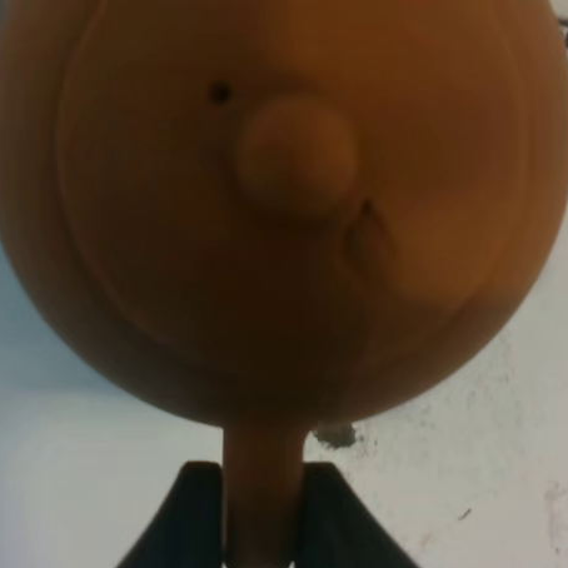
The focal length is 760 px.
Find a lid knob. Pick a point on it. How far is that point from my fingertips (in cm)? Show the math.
Where the fingertips would meet: pixel (265, 490), depth ~ 12.4 cm
Lid knob: pixel (299, 155), depth ~ 9.4 cm
Ahead = object depth - fingertip depth = 9.4 - 12.4 = -3.0 cm
Right of the fingertips ~ 0.3 cm
Down from the fingertips ~ -4.9 cm
Distance = sqrt(ahead**2 + right**2 + down**2) = sqrt((-3.0)**2 + 0.3**2 + (-4.9)**2) = 5.8 cm
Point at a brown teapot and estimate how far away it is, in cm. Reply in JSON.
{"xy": [275, 213], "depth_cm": 9.6}
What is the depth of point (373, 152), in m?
0.10
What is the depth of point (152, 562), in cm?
8.9
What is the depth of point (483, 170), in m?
0.10
